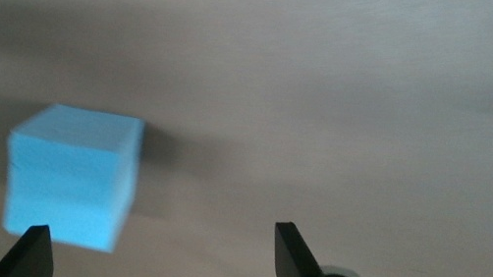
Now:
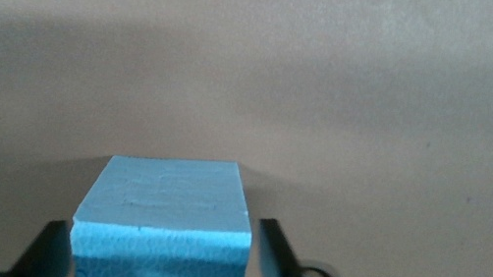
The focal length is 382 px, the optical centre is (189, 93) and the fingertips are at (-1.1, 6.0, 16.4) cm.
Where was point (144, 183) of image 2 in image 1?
[68, 120]
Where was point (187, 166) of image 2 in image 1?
[104, 116]
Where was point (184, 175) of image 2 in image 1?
[98, 120]
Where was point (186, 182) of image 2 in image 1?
[97, 124]
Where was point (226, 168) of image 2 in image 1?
[129, 120]
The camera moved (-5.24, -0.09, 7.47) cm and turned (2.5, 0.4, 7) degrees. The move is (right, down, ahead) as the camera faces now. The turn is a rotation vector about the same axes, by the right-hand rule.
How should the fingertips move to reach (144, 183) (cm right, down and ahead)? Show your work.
Match in image 1: (68, 120)
Lens distortion: small
Without the rotation = (68, 120) rotated by (-2.5, -0.4, -7) degrees = (70, 152)
Parallax in x = 70 − 144 = -74 px
Pixels from centre = 70 − 189 = -119 px
Depth = (focal length × move right − pixels from centre × move ahead) / parallax = (382 × (-5.24) − (-119) × 7.47) / (-74) = (-2001.68 − (-888.93)) / (-74) = -1112.75 / (-74) = 15.0 cm
Right of the camera = (x − centre x) × depth / focal length = (144 − 189) × 15.0 / 382 = -1.8 cm
Down from the camera = (y − centre y) × depth / focal length = (183 − 93) × 15.0 / 382 = 3.5 cm
From the fingertips = (right, down, depth) − fingertips = (-1.8, 3.5, 15.0) − (-1.1, 6.0, 16.4) = (-0.7, -2.5, -1.4) cm
Would closing now pinch that exact spot? no
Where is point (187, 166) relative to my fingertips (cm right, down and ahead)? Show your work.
Match in image 1: (104, 116)
Lens distortion: small
Without the rotation = (104, 116) rotated by (-2.5, -0.4, -7) degrees = (105, 143)
Parallax in x = 105 − 187 = -82 px
Pixels from centre = 105 − 189 = -84 px
Depth = (focal length × move right − pixels from centre × move ahead) / parallax = (382 × (-5.24) − (-84) × 7.47) / (-82) = (-2001.68 − (-627.48)) / (-82) = -1374.2 / (-82) = 16.8 cm
Right of the camera = (x − centre x) × depth / focal length = (187 − 189) × 16.8 / 382 = -0.1 cm
Down from the camera = (y − centre y) × depth / focal length = (166 − 93) × 16.8 / 382 = 3.2 cm
From the fingertips = (right, down, depth) − fingertips = (-0.1, 3.2, 16.8) − (-1.1, 6.0, 16.4) = (1.0, -2.8, 0.4) cm
Would closing now pinch that exact spot? no
